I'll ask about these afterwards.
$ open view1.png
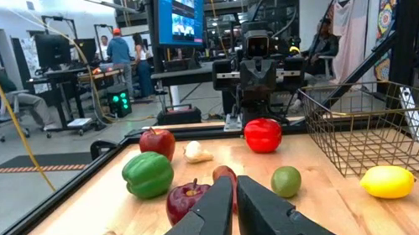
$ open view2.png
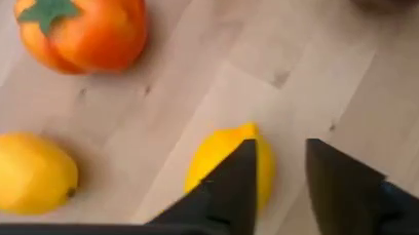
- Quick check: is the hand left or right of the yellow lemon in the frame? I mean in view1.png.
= left
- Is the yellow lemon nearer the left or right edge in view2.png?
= left
